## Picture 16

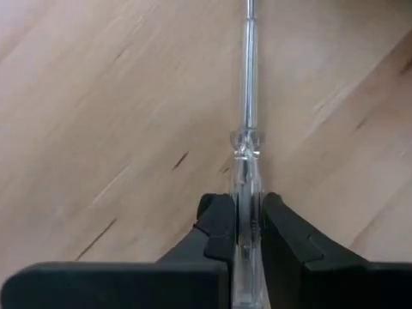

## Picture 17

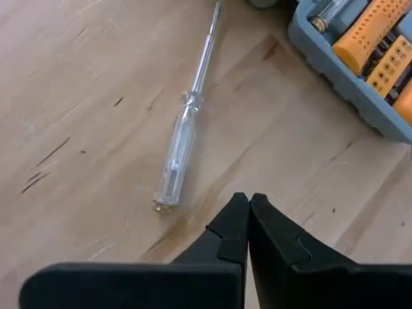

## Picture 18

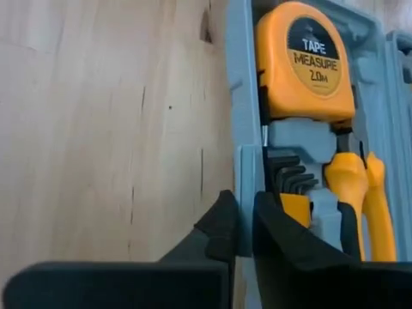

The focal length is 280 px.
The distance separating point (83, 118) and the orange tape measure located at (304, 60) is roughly 9.9 cm.
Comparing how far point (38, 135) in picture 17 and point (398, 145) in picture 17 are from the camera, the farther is point (398, 145) in picture 17.
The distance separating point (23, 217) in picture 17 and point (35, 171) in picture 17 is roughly 2.4 cm.
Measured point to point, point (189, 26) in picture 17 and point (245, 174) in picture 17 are 10.0 cm apart.
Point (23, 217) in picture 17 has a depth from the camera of 14.9 cm.
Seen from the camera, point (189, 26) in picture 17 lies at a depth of 17.6 cm.
